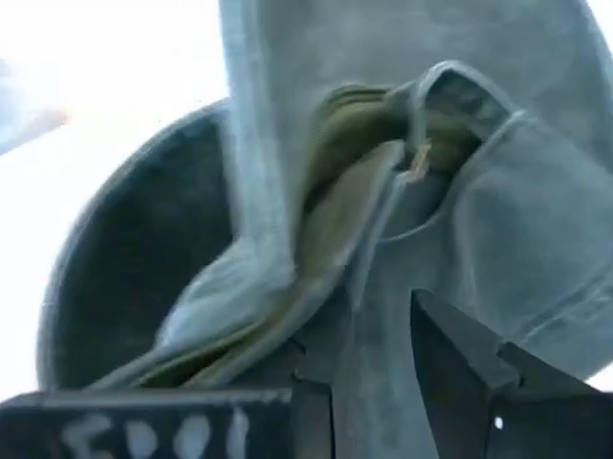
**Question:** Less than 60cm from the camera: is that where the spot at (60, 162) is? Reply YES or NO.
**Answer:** YES

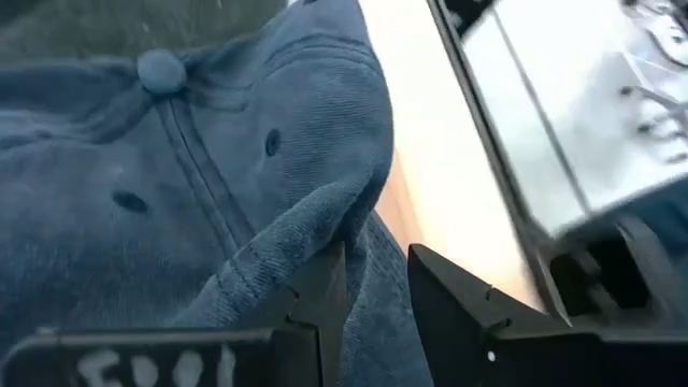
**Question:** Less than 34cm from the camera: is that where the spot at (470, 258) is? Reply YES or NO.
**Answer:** YES

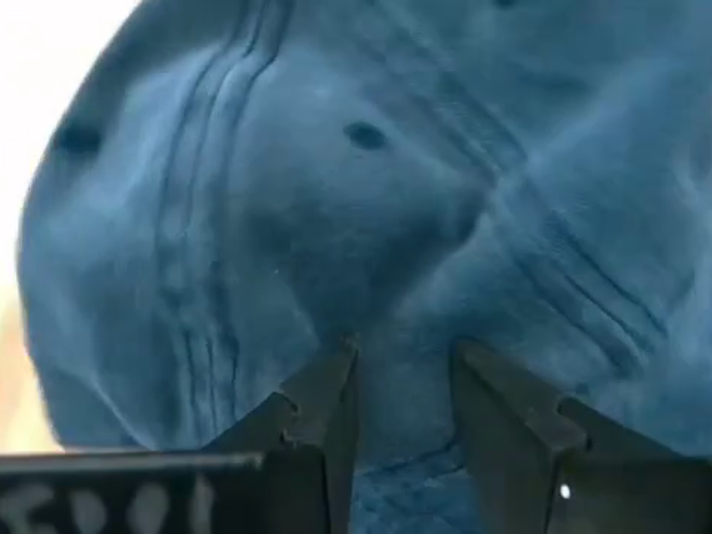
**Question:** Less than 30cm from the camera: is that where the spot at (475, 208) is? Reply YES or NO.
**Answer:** YES

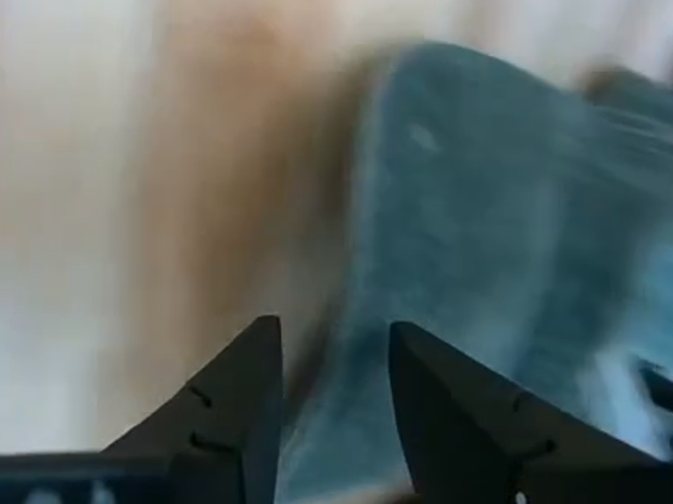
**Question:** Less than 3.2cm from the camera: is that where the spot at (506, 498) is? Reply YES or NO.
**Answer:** NO

